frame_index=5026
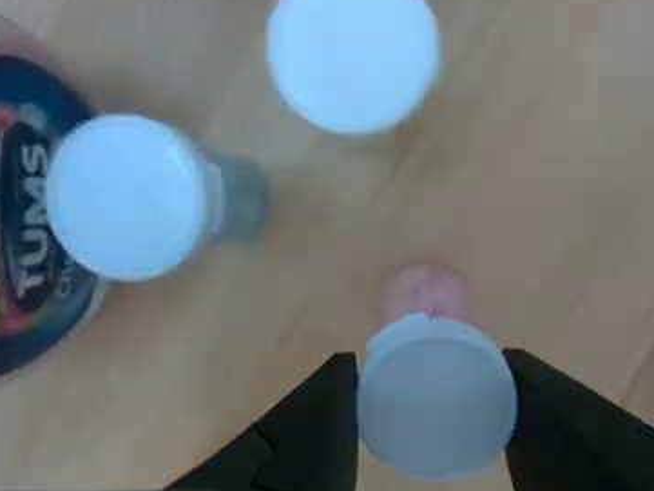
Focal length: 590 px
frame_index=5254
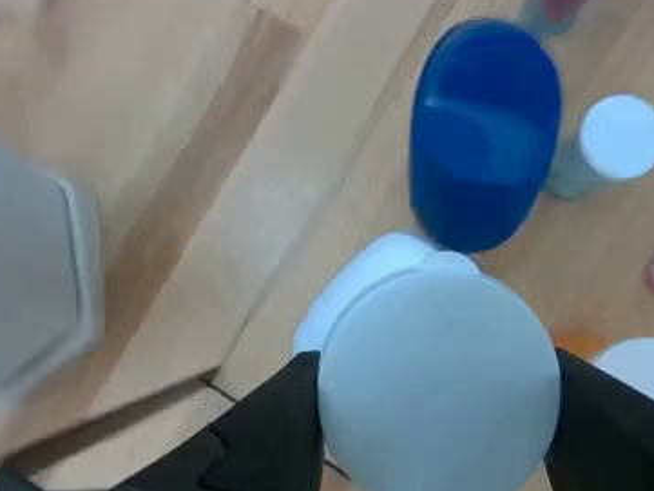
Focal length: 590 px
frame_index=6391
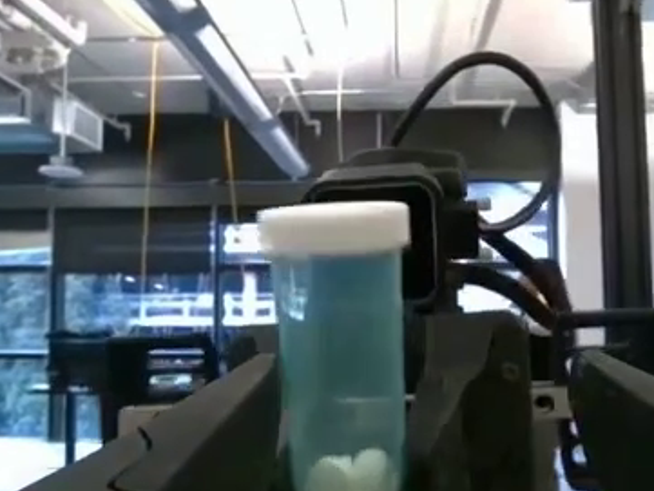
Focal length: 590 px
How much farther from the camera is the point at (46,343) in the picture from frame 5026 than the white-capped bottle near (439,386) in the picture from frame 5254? 4 cm
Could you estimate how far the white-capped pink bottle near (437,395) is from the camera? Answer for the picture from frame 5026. Approx. 9 cm
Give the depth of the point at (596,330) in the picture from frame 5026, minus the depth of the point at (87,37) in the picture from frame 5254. -16 cm
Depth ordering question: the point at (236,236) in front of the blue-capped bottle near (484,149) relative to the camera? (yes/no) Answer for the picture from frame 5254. No
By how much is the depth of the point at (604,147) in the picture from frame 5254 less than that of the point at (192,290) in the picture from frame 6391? 458 cm
